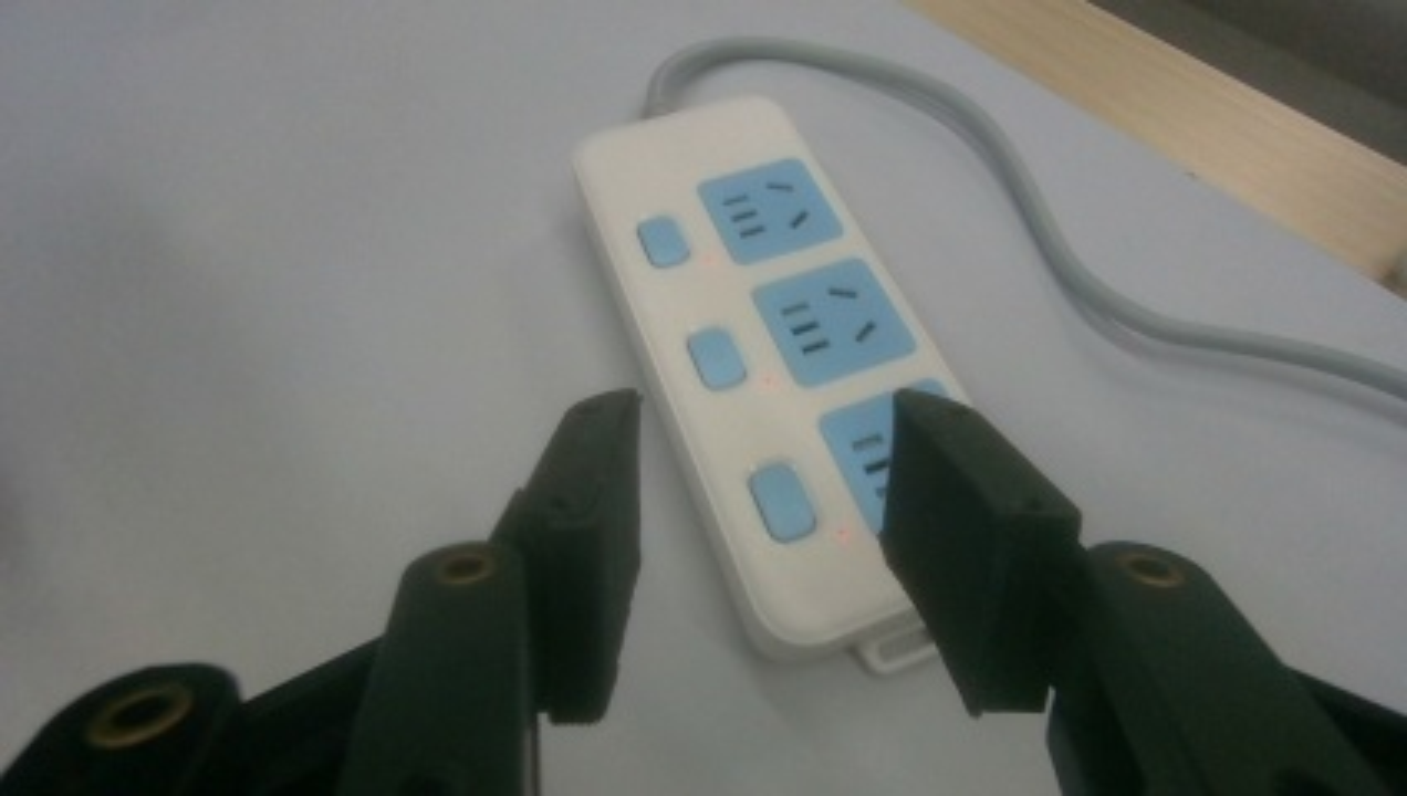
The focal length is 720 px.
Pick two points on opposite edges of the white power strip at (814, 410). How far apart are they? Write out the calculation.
Real span ≈ 17.5 cm
Edges: (695, 110), (913, 659)
Span in pixels = sqrt((913 - 695)^2 + (659 - 110)^2) = 591 px
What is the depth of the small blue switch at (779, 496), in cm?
17.1
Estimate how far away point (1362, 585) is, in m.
0.189
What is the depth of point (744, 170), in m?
0.219
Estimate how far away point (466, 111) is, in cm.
27.6
